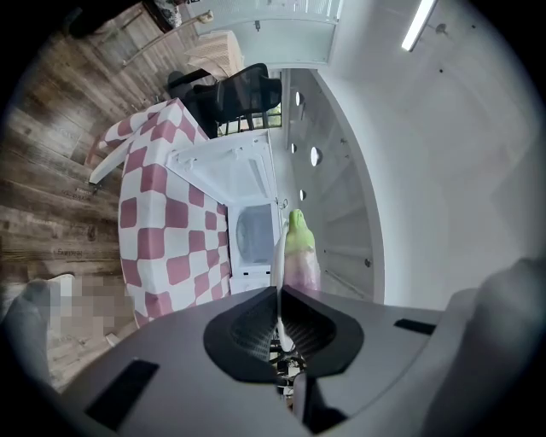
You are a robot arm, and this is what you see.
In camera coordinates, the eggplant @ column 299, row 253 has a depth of twelve centimetres.
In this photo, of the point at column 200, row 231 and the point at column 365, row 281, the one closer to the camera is the point at column 200, row 231.
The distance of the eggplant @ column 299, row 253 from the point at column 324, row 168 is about five hundred fifty-four centimetres.
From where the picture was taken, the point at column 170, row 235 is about twenty-six centimetres away.
